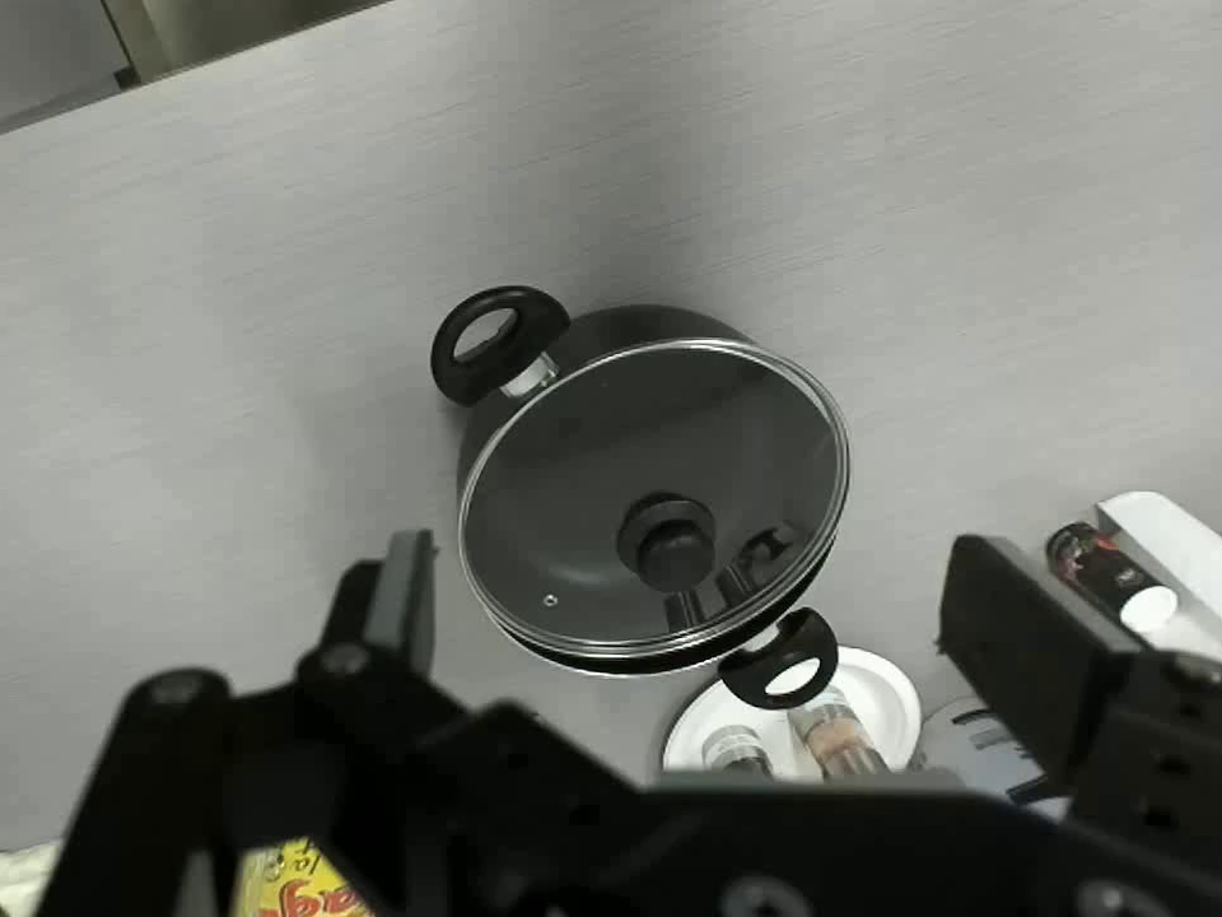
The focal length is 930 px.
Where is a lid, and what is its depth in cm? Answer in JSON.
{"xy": [573, 492], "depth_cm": 57.5}
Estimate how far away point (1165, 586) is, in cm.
69.1
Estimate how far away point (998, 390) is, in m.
0.684
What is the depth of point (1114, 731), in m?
0.097
